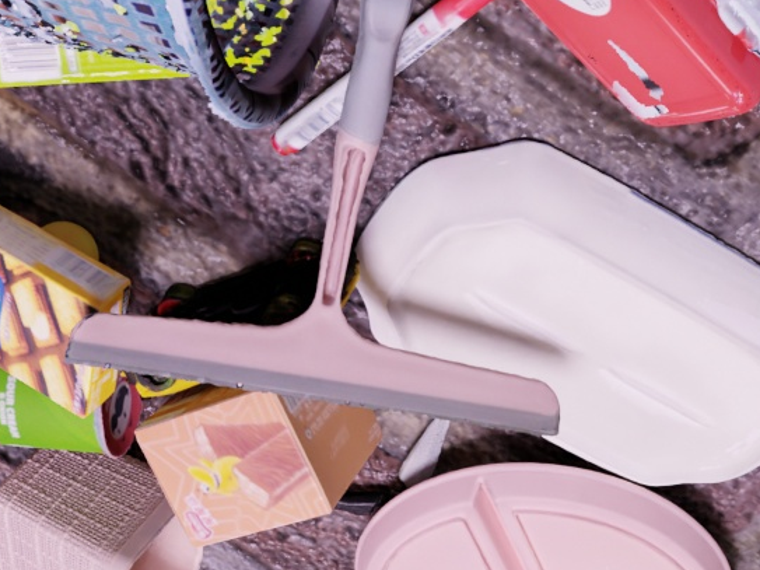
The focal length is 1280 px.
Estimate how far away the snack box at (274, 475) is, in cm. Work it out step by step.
Edges: (154, 475), (378, 419)
Actual size ≈ 13.0 cm
Size in the image = √((378 − 154)² + (475 − 419)²) = 231 px
Depth = focal length × actual size ÷ size in the image = 1280 × 13.0 ÷ 231 = 72.0 cm
